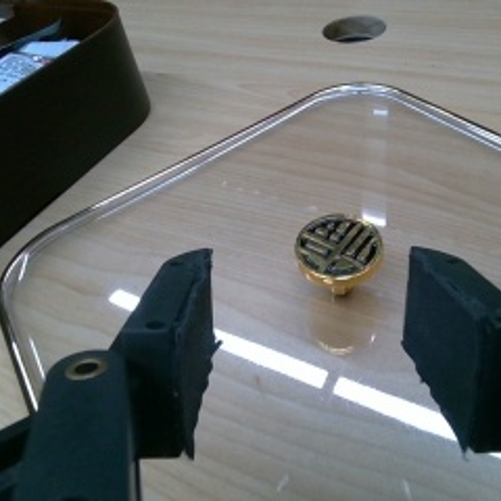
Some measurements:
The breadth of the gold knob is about 3.2cm.
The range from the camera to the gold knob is 16.8cm.
